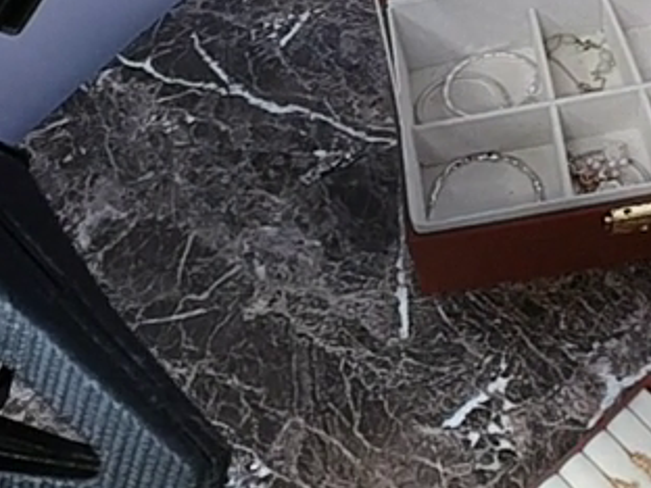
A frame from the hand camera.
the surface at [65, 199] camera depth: 50.6 cm
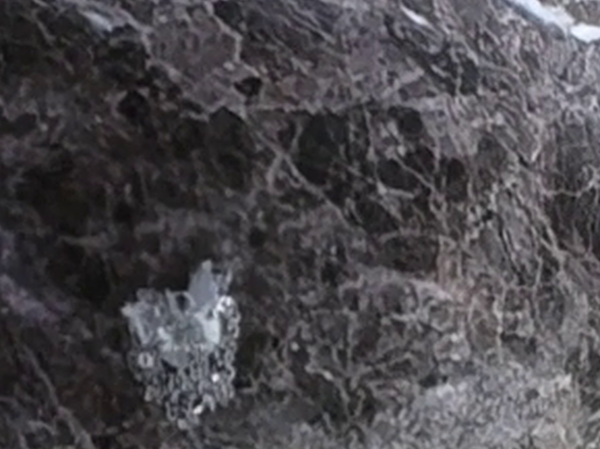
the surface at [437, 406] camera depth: 14.4 cm
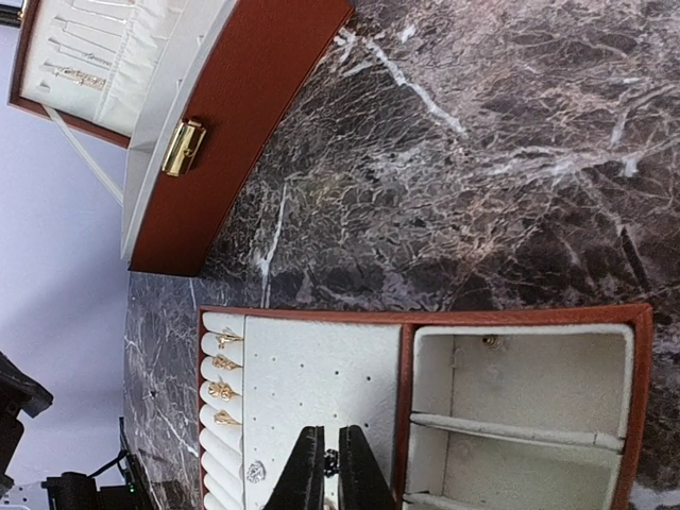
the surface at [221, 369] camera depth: 17.1 cm
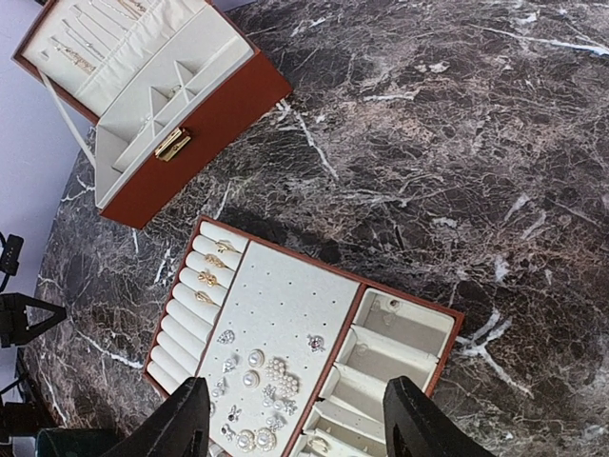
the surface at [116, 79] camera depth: 36.3 cm
